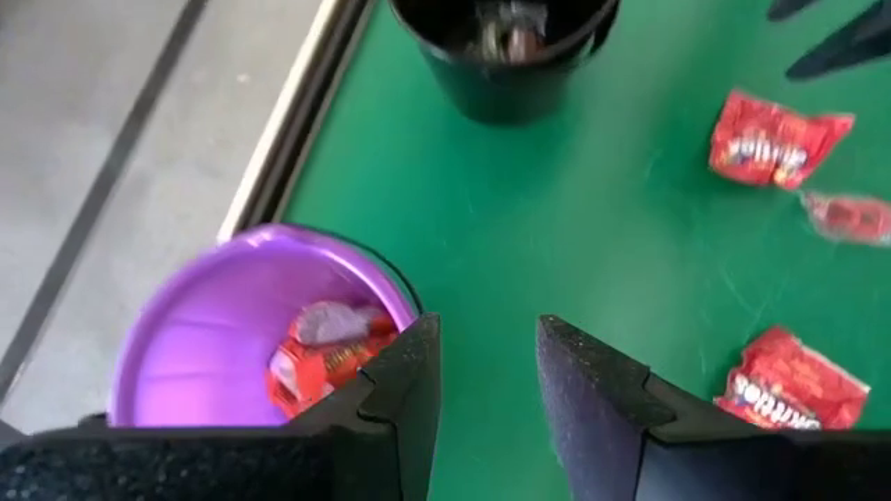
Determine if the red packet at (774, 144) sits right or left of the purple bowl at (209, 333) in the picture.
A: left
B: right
B: right
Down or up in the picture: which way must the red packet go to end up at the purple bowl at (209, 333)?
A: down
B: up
A: down
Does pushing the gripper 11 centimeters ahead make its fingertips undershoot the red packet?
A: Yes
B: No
A: Yes
